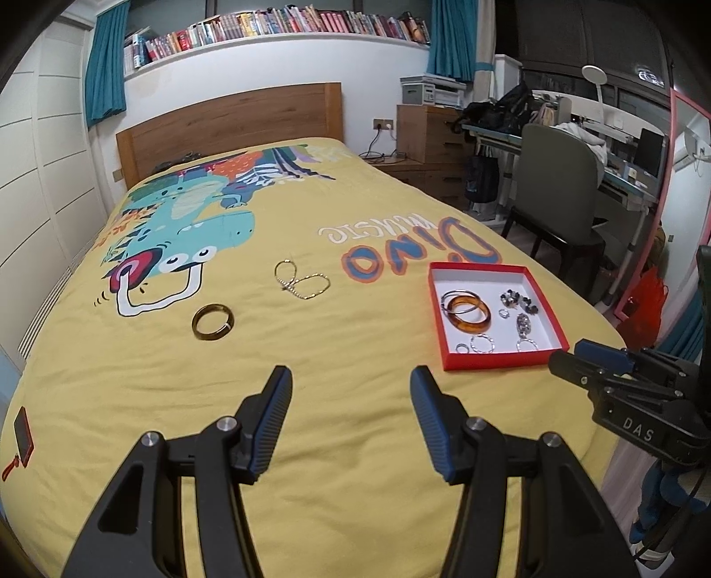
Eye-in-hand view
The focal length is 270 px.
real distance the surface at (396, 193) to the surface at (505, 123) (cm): 94.5
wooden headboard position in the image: (231, 119)
